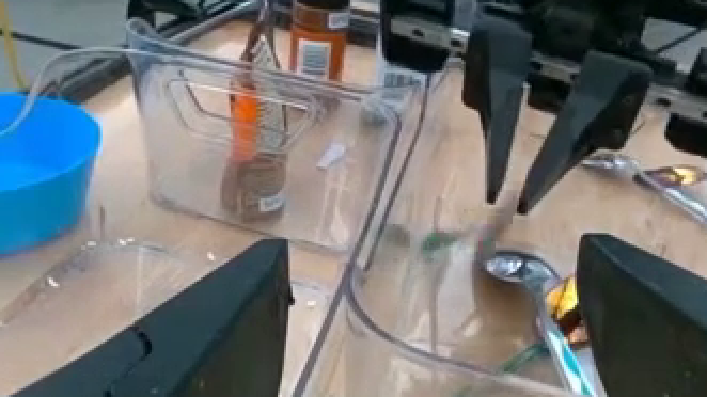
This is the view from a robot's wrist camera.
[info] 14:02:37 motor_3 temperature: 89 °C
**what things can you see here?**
there are clear plastic bins, a few bottles, a bright blue container, some shiny metal spoons and black gripper parts over a wooden-looking surface.

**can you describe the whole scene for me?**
a robot's dark gripper fingers reach in over a light brown tabletop with clear plastic bins on it. bottles stand around the bin at the back, and a blue container sits off to the left. on the right there are shiny metal utensils and another set of black gripper fingers pointing down.

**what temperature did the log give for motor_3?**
the log gave 89 °C for motor_3.

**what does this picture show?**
it shows a close-up view from a robot gripper working over a tabletop with clear bins, bottles and metal spoons.

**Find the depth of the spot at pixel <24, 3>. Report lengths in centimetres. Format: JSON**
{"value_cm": 285.3}

